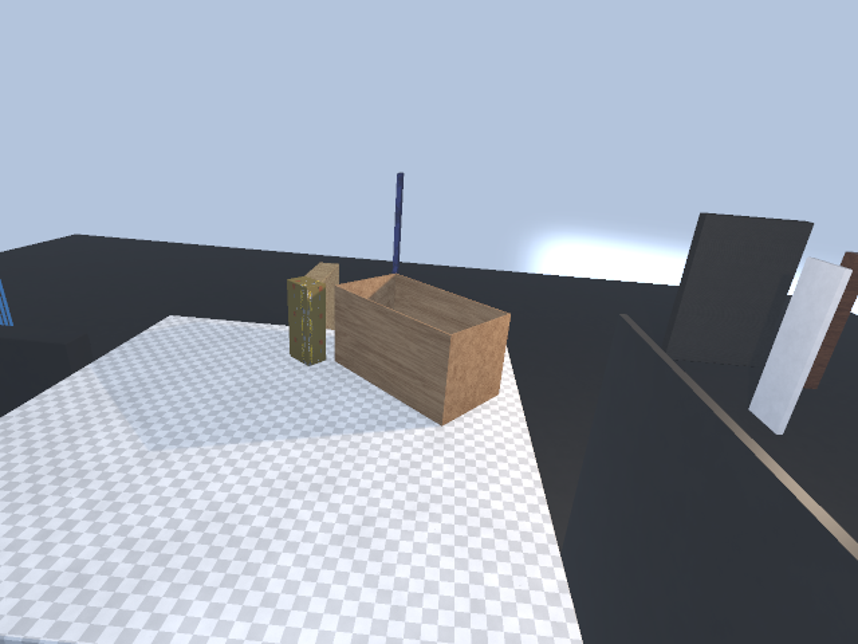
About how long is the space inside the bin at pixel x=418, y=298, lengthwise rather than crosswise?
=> 334 millimetres
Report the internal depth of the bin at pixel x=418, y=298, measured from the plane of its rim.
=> 182 millimetres
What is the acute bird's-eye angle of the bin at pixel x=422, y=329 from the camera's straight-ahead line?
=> 48 degrees
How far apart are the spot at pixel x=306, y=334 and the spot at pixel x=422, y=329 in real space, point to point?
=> 312 millimetres
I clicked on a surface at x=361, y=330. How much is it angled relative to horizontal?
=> 90 degrees
